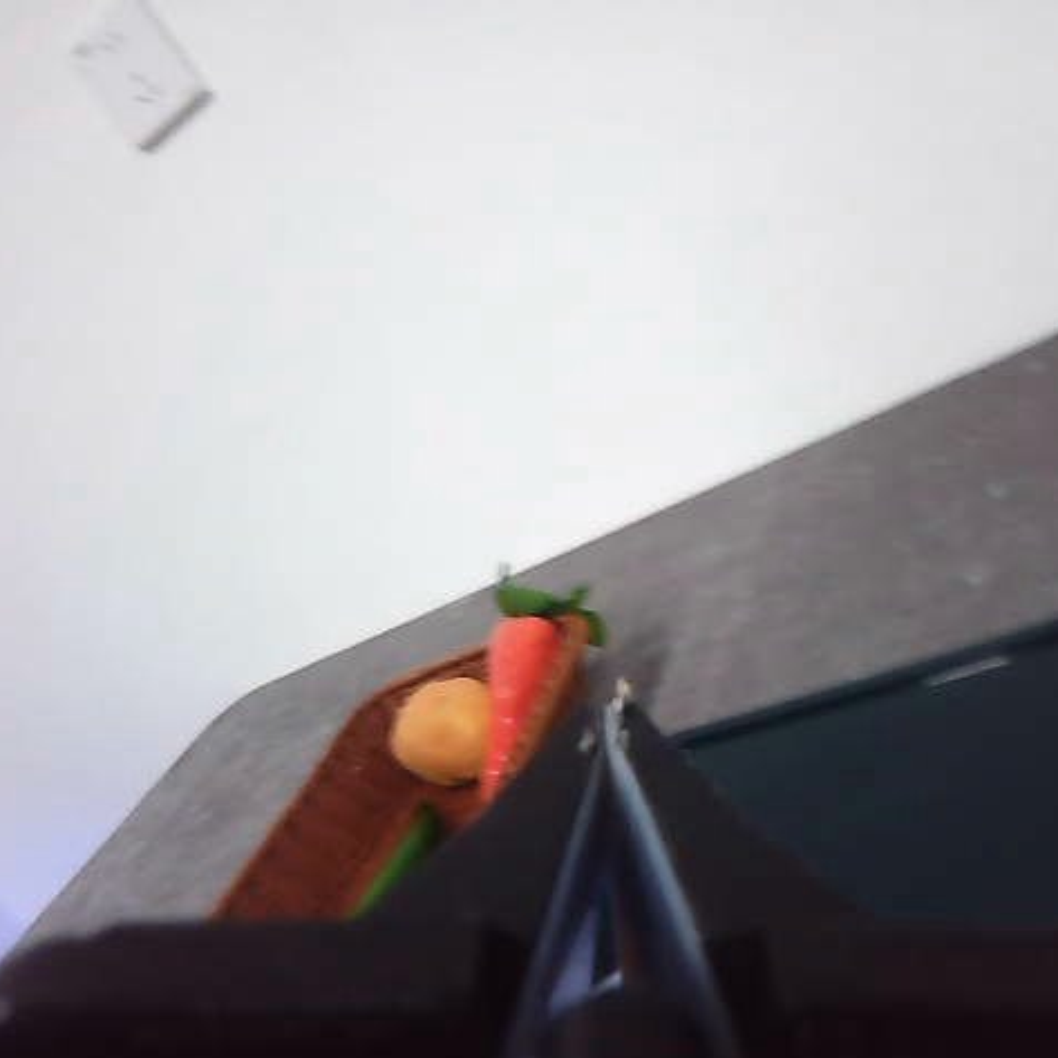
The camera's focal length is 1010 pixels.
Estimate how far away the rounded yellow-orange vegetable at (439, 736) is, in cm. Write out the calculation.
Physical size ~ 6.1 cm
Edge pixels: (439, 681), (439, 783)
Apparent size = 783 - 681 = 102 px
Distance from the camera = focal length * physical size / apparent size = 1010 * 6.1 / 102 = 60.4 cm
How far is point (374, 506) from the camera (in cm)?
90.7
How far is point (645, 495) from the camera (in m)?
0.836
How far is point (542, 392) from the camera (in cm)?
81.2
